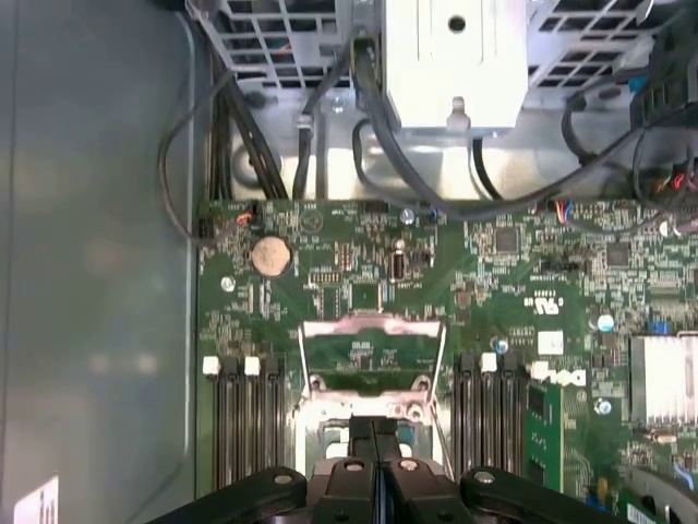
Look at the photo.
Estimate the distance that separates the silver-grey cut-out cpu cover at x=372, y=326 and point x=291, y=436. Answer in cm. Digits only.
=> 7.1
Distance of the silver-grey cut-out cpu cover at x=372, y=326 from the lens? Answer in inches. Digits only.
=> 8.6
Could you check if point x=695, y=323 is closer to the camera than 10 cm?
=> No
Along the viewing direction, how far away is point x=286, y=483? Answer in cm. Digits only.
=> 10.2
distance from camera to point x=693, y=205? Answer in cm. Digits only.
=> 22.1
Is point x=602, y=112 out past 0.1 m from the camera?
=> Yes
